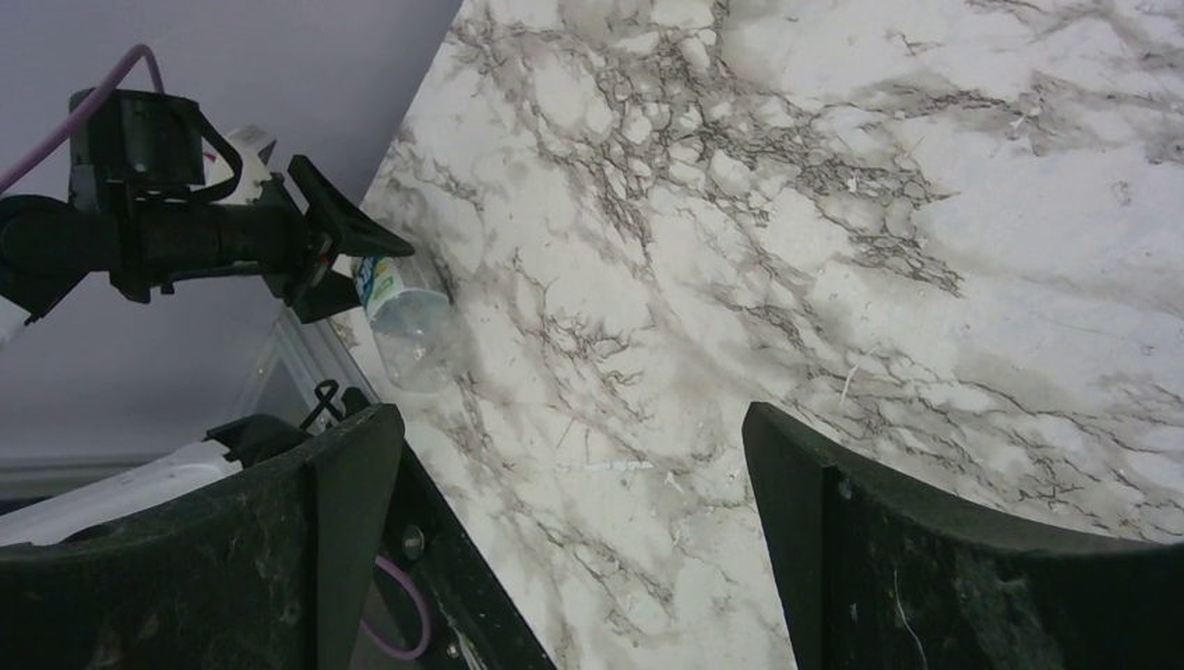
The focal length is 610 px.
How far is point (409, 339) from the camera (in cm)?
51.7
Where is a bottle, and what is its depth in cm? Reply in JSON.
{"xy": [412, 320], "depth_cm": 52.3}
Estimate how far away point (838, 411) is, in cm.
35.8
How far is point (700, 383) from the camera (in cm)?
41.3
